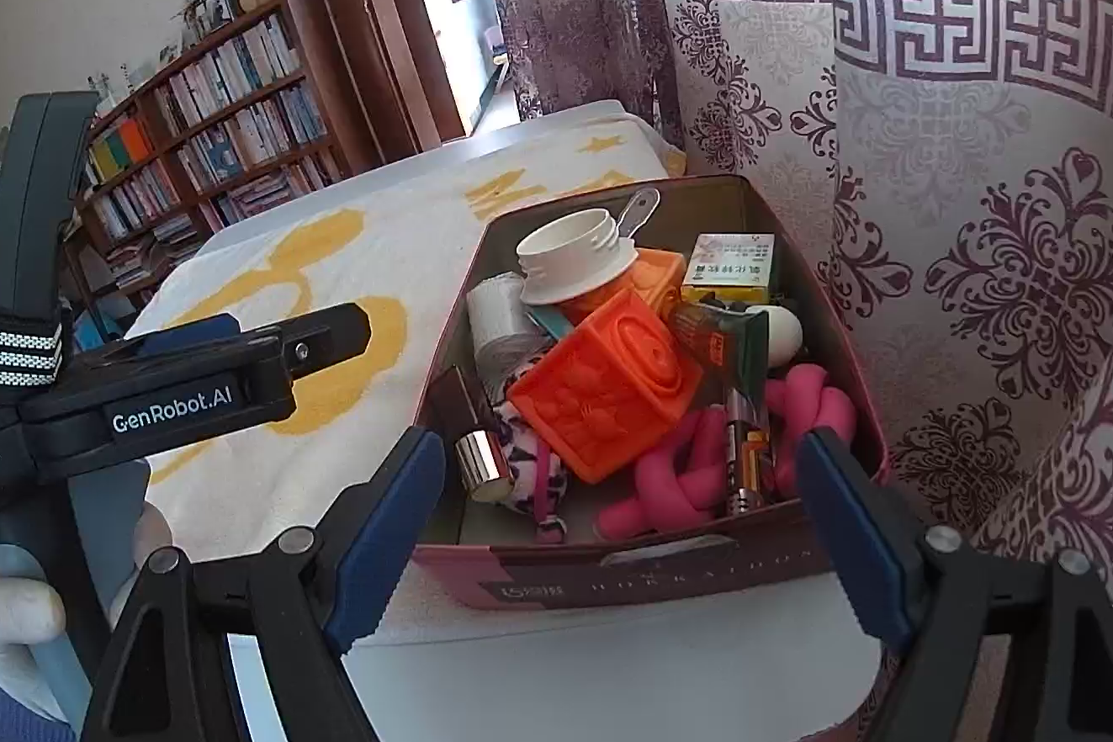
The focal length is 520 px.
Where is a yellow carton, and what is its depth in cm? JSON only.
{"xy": [729, 263], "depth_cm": 26.6}
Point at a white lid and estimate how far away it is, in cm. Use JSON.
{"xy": [574, 259], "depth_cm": 23.6}
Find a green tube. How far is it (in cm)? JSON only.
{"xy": [750, 352], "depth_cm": 19.8}
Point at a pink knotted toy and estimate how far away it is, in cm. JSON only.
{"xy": [687, 478], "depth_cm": 19.1}
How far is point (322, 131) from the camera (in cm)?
146.0
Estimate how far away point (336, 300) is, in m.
0.43
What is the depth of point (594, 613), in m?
0.18
